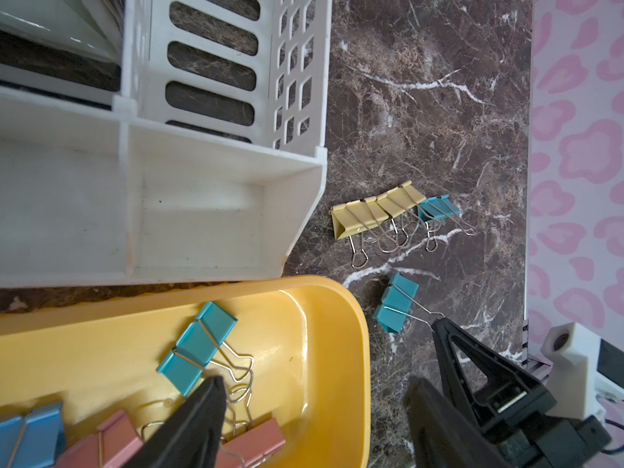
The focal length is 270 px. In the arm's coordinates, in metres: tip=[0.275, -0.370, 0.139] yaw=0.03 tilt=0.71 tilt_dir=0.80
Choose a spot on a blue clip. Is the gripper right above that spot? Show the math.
Blue clip: at (195, 345)
Spot straight below the gripper: (235, 317)
Offset right in the picture ≈ -0.024 m
Offset up in the picture ≈ -0.014 m
Picture right, in the arm's axes = (cos(yaw), sin(yaw)) = (cos(0.03), sin(0.03)) = (1.000, 0.030)
Picture up, in the arm's axes = (-sin(yaw), cos(yaw)) = (-0.030, 1.000)
Move = offset right × picture right + offset up × picture up = -0.024 × (1.000, 0.030) + (-0.014) × (-0.030, 1.000) = (-0.024, -0.015) m
Target = tip + move = (0.275, -0.370) + (-0.024, -0.015) = (0.251, -0.385) m
Length of the move = √((-0.024)² + (-0.015)²) = 0.028 m
Lined up (within 0.02 m)? 0.028 ≥ 0.02, so no
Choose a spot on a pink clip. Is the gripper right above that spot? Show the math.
Pink clip: at (261, 442)
Spot straight below the gripper: (235, 317)
Offset right in the picture ≈ 0.020 m
Offset up in the picture ≈ -0.091 m
Picture right, in the arm's axes = (cos(yaw), sin(yaw)) = (cos(0.03), sin(0.03)) = (1.000, 0.030)
Picture up, in the arm's axes = (-sin(yaw), cos(yaw)) = (-0.030, 1.000)
Move = offset right × picture right + offset up × picture up = 0.020 × (1.000, 0.030) + (-0.091) × (-0.030, 1.000) = (0.023, -0.090) m
Target = tip + move = (0.275, -0.370) + (0.023, -0.090) = (0.298, -0.460) m
Length of the move = √(0.023² + (-0.090)²) = 0.093 m
Lined up (within 0.02 m)? 0.093 ≥ 0.02, so no
